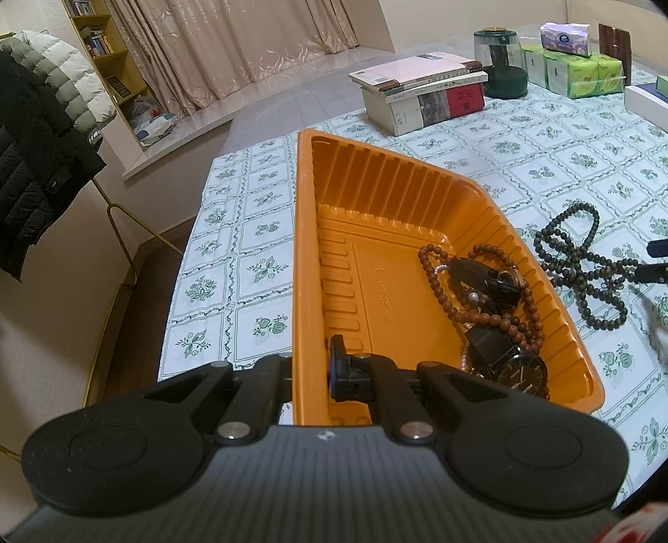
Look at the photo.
Tell me the distance from the viewpoint to the spot at pixel (244, 422).

About 0.061 metres.

please estimate depth for the spot at pixel (219, 85)

About 1.713 metres.

distance camera the orange plastic tray @ (368, 196)

About 0.294 metres.

How far is the spot at pixel (247, 218) from where the picture was taken?

About 0.477 metres.

How far from the camera would you say the spot at pixel (422, 84) is?

About 0.474 metres.

I want to know how far the spot at pixel (93, 297) is from the camera.

About 1.098 metres.

